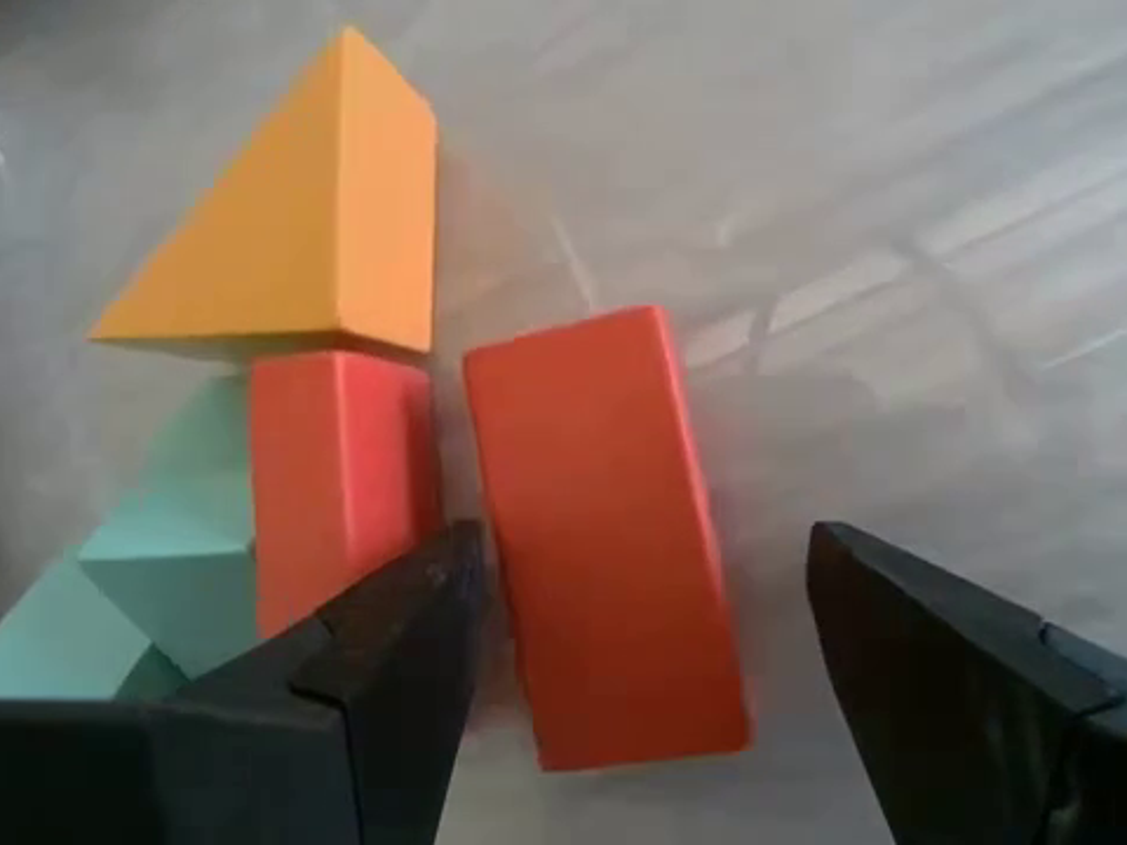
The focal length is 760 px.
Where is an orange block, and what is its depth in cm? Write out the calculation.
Pixel: (595, 496)
Edge pixels: (563, 327), (647, 758)
Size in pixels = √((647 − 563)² + (758 − 327)²) = 439 px
Physical size ≈ 6.0 cm
Distance from the camera = focal length × physical size ÷ size in pixels = 760 × 6.0 ÷ 439 = 10.4 cm
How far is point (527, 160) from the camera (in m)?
0.129
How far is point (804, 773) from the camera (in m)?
0.115
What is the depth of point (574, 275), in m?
0.127
